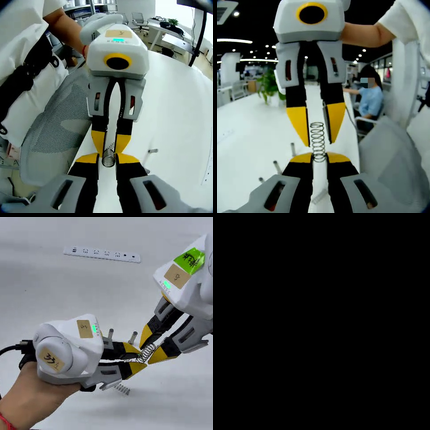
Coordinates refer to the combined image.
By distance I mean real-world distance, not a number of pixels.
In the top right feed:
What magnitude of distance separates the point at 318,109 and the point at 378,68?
482.6cm

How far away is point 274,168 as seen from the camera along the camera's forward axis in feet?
0.68

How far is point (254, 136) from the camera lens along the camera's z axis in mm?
313

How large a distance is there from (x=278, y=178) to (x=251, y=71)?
6.04 metres

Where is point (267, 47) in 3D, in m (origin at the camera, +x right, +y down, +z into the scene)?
(-3.007, -3.332, 3.778)

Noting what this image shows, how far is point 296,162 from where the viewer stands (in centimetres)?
7.4

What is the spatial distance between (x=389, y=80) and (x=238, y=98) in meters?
4.59

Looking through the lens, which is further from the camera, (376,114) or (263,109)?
(376,114)

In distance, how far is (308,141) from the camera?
0.317 feet

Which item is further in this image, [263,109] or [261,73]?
[261,73]

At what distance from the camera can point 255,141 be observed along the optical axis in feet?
0.95

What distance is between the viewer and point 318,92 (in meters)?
1.24

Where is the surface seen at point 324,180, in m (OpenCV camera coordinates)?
(0.007, 0.197, 0.198)

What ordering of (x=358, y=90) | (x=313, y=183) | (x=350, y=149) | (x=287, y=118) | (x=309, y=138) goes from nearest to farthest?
(x=309, y=138)
(x=313, y=183)
(x=350, y=149)
(x=287, y=118)
(x=358, y=90)

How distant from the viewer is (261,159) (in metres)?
0.22

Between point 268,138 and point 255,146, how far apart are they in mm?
66

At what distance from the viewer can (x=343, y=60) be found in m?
0.10
